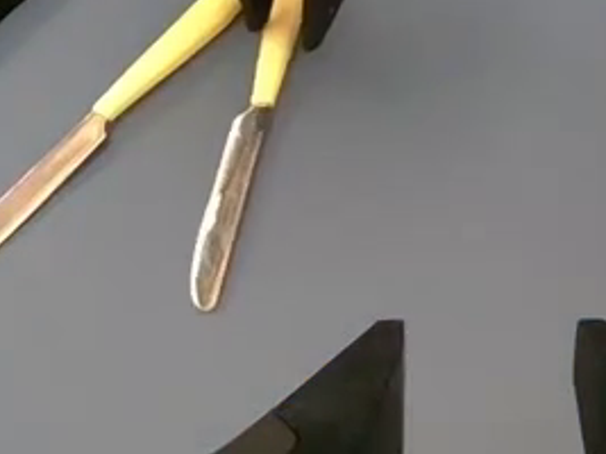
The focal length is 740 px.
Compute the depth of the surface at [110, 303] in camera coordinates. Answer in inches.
12.1
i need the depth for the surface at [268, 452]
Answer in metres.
0.067
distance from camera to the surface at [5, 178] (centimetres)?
35.7
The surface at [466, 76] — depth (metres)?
0.356
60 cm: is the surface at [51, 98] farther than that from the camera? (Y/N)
N
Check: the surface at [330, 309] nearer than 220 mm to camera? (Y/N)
N
